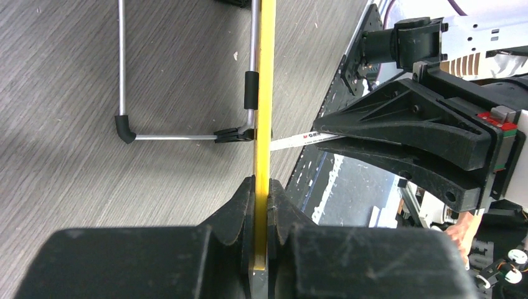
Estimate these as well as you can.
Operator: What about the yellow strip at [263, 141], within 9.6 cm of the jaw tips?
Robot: yes
